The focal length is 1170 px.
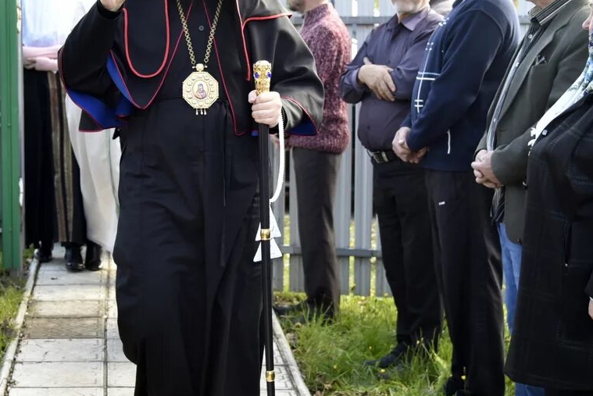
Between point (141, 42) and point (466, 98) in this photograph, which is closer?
point (141, 42)

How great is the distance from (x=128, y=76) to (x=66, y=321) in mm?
2934

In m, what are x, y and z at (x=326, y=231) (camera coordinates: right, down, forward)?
(0.18, 0.21, 7.32)

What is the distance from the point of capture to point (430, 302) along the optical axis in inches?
250

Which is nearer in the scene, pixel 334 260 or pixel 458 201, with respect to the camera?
pixel 458 201

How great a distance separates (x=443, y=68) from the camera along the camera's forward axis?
18.1ft

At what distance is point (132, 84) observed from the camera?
442cm

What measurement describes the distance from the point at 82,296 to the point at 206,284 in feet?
11.2

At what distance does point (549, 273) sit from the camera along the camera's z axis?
4160mm

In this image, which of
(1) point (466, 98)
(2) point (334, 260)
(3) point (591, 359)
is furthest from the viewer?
(2) point (334, 260)

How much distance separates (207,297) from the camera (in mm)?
4370

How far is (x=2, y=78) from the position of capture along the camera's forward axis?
813cm

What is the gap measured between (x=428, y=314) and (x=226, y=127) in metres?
2.34

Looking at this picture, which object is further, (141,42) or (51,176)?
(51,176)

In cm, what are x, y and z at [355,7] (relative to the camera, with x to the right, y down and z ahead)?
(42, -136, 834)

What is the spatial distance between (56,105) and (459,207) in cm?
373

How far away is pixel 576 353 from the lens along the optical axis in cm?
411

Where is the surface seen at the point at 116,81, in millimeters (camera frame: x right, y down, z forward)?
(-687, -446, 4421)

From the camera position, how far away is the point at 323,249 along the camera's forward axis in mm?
7353

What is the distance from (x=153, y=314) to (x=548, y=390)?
1.43m

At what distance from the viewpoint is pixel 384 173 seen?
20.8 ft

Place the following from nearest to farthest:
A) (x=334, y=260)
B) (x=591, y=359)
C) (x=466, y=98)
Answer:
(x=591, y=359)
(x=466, y=98)
(x=334, y=260)

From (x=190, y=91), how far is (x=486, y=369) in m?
2.09
